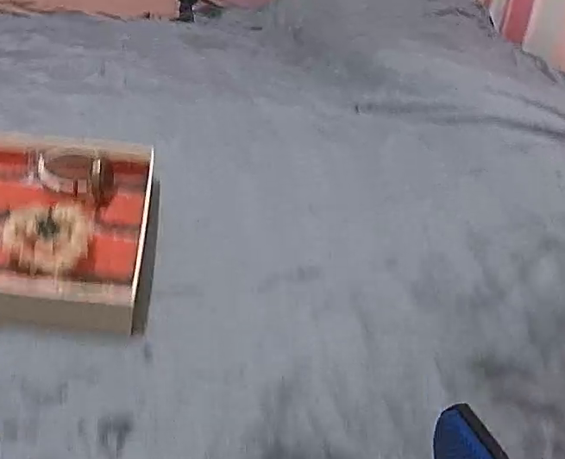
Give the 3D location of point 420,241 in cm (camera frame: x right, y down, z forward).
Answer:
(11.8, 0.9, 44.7)

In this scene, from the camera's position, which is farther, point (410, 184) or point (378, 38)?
point (378, 38)

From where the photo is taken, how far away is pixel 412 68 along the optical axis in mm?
804

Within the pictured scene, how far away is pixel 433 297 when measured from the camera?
38.3 cm

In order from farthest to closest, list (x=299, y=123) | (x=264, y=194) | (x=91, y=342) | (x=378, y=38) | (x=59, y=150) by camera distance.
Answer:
(x=378, y=38)
(x=299, y=123)
(x=264, y=194)
(x=59, y=150)
(x=91, y=342)

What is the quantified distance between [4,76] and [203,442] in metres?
0.741

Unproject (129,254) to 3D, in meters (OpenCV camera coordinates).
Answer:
(-0.115, 0.019, 0.393)

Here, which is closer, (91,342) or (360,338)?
(91,342)

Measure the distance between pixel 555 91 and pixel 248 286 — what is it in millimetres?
779

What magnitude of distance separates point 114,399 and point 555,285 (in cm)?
32.3

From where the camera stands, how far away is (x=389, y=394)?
0.995 ft

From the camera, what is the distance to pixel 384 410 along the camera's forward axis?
29.2cm

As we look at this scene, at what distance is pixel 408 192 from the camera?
0.529 m

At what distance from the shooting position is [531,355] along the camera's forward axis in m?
0.328

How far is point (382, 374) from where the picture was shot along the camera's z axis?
31.6cm

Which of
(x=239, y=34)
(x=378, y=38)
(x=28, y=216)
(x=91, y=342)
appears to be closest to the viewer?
(x=91, y=342)

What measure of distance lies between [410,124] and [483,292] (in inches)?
13.99

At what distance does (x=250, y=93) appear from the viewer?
2.840ft

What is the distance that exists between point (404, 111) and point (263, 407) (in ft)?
1.797

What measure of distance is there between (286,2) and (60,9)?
26.85 inches

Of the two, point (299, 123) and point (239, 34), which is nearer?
point (299, 123)

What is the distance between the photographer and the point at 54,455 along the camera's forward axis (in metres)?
0.224

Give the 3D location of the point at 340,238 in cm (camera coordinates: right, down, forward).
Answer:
(5.0, 0.7, 45.8)
